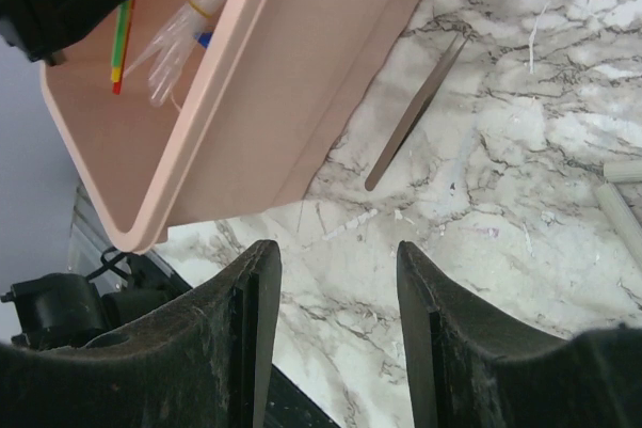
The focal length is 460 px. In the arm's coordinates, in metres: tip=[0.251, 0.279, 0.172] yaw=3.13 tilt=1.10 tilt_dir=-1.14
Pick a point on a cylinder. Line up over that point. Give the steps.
Cylinder: at (612, 205)
Spot straight below the gripper: (519, 235)
Offset right in the picture ≈ 0.051 m
Offset up in the picture ≈ 0.016 m
Picture right, in the arm's axes = (cos(yaw), sin(yaw)) = (cos(3.13), sin(3.13)) = (-1.000, 0.012)
Picture up, in the arm's axes = (-sin(yaw), cos(yaw)) = (-0.012, -1.000)
Move = offset right × picture right + offset up × picture up = 0.051 × (-1.000, 0.012) + 0.016 × (-0.012, -1.000) = (-0.051, -0.015) m
Target = tip + move = (0.251, 0.279) + (-0.051, -0.015) = (0.200, 0.264) m
Distance to move = √((-0.051)² + (-0.015)²) = 0.053 m
Lined up already (within 0.02 m)? 0.053 ≥ 0.02, so no
